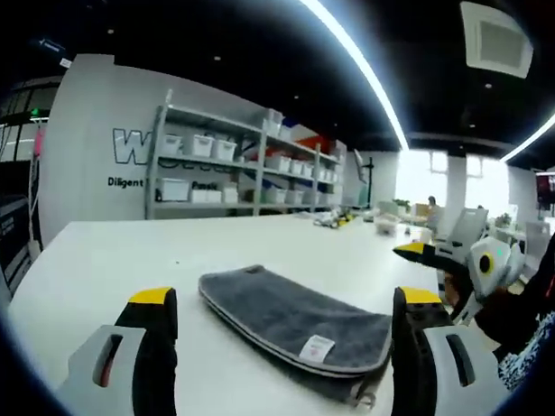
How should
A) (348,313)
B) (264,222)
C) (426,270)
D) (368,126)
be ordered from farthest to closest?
1. (368,126)
2. (264,222)
3. (426,270)
4. (348,313)

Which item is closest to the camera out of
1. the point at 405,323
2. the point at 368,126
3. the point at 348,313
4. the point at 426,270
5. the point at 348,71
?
the point at 405,323

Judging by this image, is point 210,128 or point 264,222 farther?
point 210,128

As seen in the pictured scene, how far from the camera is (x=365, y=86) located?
249.2cm

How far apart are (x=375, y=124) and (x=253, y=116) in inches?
117.74

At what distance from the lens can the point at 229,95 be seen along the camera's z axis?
9.270ft

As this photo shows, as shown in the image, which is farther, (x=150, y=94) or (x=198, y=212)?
(x=198, y=212)

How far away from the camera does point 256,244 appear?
0.72m

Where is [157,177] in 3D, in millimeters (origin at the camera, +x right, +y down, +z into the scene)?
(-1619, -407, 2200)

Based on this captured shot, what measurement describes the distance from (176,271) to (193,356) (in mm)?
271

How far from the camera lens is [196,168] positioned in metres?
2.64

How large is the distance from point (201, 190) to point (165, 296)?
2.52 m

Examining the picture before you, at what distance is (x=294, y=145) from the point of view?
3292 mm

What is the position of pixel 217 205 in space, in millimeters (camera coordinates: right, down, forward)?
(-792, -34, 2430)

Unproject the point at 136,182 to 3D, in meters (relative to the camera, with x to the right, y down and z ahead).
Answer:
(-1.838, -0.321, 1.995)

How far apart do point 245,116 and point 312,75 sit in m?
1.40

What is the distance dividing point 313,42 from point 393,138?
409.7 cm

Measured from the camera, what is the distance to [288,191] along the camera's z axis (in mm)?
3597

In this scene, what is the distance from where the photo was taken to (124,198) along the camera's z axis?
188.8cm

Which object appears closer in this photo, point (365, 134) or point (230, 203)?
point (230, 203)

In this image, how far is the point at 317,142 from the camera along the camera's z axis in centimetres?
474.1

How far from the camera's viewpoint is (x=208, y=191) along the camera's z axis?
2486mm

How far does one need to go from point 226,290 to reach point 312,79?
127.21 inches
